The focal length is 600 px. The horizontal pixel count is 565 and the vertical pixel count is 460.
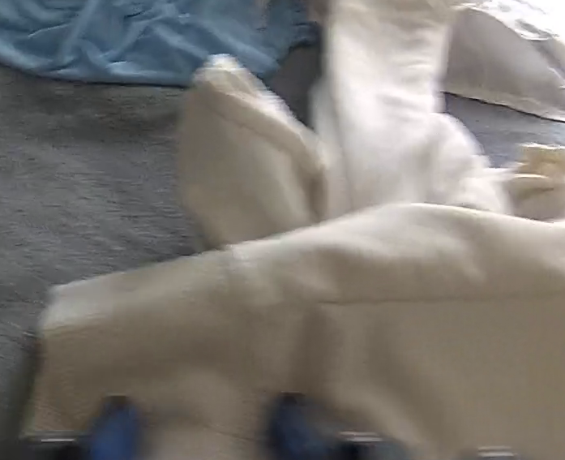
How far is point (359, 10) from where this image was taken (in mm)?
278

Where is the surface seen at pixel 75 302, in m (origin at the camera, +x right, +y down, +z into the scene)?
(-0.051, 0.018, 0.143)

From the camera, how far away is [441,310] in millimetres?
139

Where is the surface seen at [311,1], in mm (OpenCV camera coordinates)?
(19, -128, 323)

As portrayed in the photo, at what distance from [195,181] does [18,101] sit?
0.110 meters

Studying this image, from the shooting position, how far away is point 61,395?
136 mm

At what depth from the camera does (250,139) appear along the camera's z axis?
0.171 meters

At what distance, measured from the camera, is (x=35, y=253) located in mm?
178

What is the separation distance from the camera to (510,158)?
292 mm

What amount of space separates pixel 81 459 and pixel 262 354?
0.189 ft

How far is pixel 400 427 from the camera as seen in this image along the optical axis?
0.137 m

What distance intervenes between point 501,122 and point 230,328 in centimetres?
23.7

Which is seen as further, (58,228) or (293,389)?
(58,228)

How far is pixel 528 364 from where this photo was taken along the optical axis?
140 millimetres

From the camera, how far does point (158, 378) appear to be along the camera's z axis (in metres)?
0.138

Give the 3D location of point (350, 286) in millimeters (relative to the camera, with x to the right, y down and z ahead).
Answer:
(16, 13, 140)

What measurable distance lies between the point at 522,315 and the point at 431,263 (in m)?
0.028

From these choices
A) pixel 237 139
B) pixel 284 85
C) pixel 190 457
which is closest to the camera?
pixel 190 457

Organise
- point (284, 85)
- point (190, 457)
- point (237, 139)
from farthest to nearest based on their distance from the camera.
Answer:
1. point (284, 85)
2. point (237, 139)
3. point (190, 457)

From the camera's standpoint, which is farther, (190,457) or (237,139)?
(237,139)

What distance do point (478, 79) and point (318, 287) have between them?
231 mm

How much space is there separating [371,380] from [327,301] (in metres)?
0.021
